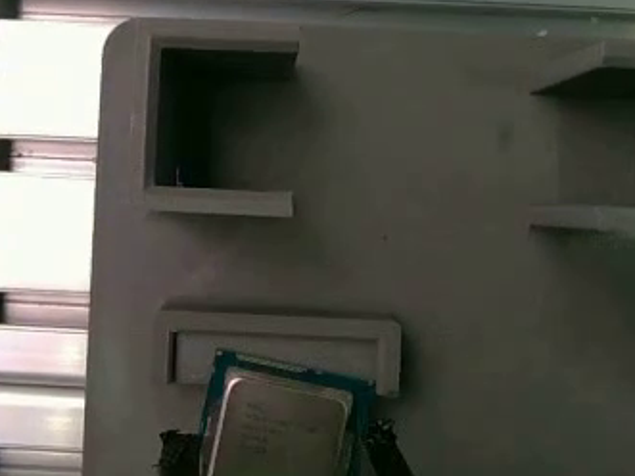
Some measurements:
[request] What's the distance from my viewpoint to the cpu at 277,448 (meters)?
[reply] Around 0.175 meters.
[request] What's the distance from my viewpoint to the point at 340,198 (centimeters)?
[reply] Approximately 19.1 centimeters.
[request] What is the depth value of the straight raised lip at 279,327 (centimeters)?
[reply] The camera is 18.1 centimeters from the straight raised lip at 279,327.
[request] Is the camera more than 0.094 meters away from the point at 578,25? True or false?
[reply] true
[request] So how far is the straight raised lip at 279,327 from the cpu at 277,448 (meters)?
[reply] Close to 0.027 meters.
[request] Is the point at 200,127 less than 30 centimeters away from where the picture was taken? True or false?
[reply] true
